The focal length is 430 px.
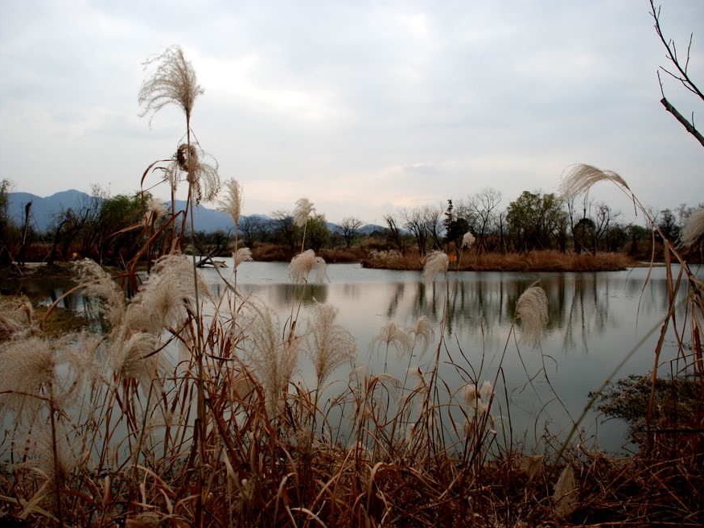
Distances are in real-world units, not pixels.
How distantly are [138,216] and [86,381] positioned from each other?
84.8 inches

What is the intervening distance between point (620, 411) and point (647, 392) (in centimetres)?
72

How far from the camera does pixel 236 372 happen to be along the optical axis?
1948 mm

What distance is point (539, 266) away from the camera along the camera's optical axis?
20.0 metres

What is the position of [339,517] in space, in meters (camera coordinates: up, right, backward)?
(-0.84, -0.04, -1.42)

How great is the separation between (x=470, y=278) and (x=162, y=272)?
15359 millimetres

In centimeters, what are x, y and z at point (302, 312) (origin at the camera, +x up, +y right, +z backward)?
(-79, -81, -691)

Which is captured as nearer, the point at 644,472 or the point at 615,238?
the point at 644,472

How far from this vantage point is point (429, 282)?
2609 millimetres

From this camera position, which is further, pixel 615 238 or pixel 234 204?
pixel 615 238

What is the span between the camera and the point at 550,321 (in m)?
6.89

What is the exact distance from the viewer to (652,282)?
548 inches

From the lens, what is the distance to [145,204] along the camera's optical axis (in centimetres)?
209

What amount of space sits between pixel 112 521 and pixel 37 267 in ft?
42.0

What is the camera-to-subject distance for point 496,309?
26.8 feet

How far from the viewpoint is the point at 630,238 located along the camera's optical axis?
51250 mm

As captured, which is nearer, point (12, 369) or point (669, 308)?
point (12, 369)

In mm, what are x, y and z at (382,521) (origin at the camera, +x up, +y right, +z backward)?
(-758, 89, -1257)

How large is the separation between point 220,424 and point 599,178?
1.51 meters

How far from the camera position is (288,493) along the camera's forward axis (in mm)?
1466

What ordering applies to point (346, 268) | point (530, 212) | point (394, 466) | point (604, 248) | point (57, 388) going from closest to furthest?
point (57, 388) < point (394, 466) < point (346, 268) < point (530, 212) < point (604, 248)

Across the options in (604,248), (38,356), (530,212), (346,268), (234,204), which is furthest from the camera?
(604,248)

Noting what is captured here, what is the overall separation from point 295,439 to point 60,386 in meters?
0.73
